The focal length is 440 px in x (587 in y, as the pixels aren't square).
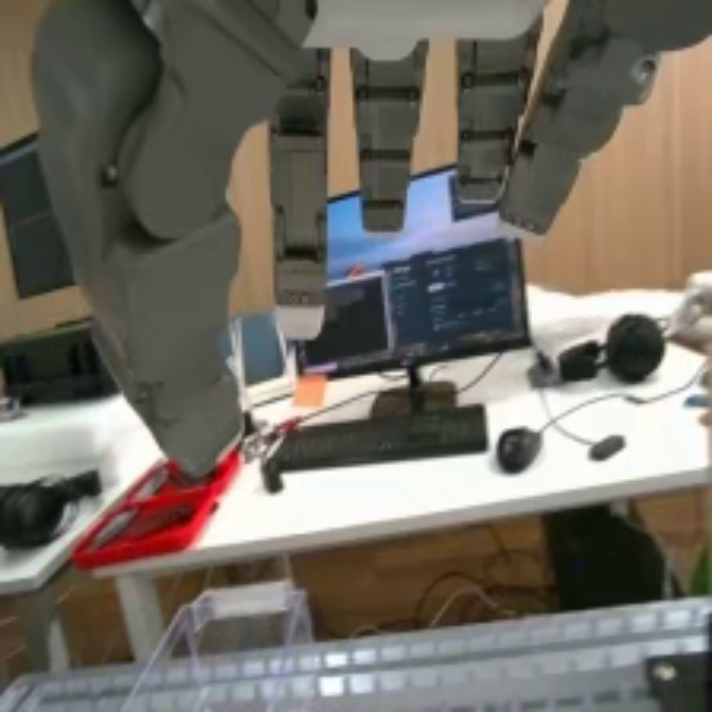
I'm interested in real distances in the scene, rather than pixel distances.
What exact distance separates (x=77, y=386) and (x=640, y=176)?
2591mm

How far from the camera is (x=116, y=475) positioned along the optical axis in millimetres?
966

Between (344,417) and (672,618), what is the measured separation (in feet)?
2.525

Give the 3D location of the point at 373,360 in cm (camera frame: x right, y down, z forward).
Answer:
(3.0, 1.1, 101.8)

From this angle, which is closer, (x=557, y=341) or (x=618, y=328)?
(x=618, y=328)

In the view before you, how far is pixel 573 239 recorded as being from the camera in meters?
2.343

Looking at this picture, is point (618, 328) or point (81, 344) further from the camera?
point (81, 344)

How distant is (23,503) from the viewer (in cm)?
77.0

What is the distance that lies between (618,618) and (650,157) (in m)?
2.487

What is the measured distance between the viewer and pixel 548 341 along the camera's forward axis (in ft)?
3.282

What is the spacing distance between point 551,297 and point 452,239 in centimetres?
26.6

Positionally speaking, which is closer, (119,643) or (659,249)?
(119,643)

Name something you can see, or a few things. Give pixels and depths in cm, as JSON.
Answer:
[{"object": "mouse", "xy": [519, 449], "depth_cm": 69.2}, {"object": "keyboard", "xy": [379, 446], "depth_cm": 84.0}]

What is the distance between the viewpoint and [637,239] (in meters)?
2.315

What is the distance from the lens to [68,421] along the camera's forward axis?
37.80 inches

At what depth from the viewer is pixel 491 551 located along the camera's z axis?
1.808 meters

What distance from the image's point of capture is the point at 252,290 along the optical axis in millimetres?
2689

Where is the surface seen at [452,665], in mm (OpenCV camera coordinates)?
(72, 182, 336)
